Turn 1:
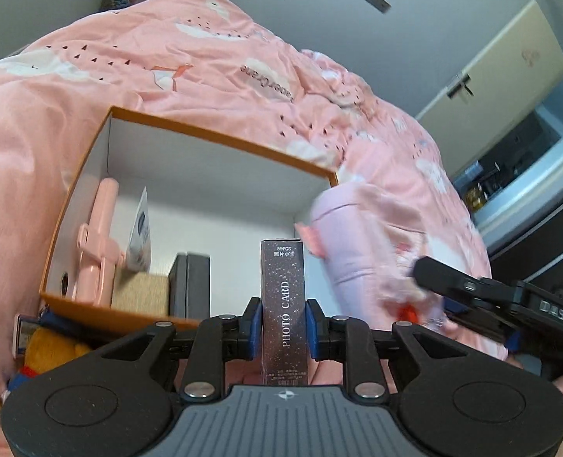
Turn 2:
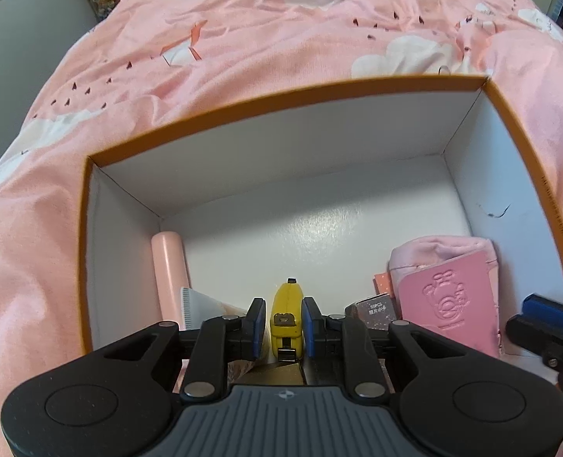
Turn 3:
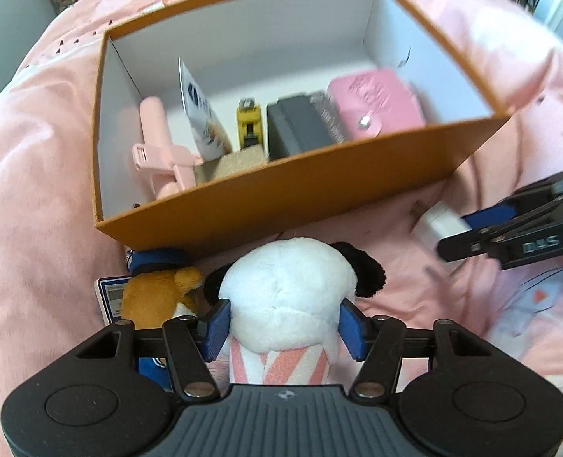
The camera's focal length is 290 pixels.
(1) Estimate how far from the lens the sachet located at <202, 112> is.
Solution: Depth: 189 mm.
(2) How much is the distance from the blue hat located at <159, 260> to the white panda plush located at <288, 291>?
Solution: About 98 mm.
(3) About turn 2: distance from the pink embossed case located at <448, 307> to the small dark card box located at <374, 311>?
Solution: 53 mm or so.
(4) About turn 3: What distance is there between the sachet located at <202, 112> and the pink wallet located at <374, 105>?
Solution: About 143 mm, straight-line.
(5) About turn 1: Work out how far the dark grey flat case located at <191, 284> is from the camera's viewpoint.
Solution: Maybe 259 mm.
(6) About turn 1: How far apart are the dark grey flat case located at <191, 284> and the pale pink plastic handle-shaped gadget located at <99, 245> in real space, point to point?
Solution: Around 111 mm.
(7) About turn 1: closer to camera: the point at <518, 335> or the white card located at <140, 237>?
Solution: I'd say the point at <518, 335>.
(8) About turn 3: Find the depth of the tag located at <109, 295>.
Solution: Around 178 mm.
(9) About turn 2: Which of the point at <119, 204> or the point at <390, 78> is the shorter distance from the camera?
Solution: The nearer one is the point at <390, 78>.
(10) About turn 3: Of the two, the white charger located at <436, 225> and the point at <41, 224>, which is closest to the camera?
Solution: the point at <41, 224>
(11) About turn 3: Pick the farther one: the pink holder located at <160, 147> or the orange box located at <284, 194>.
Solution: The pink holder is more distant.
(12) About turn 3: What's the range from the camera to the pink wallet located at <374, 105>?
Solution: Its depth is about 228 mm.
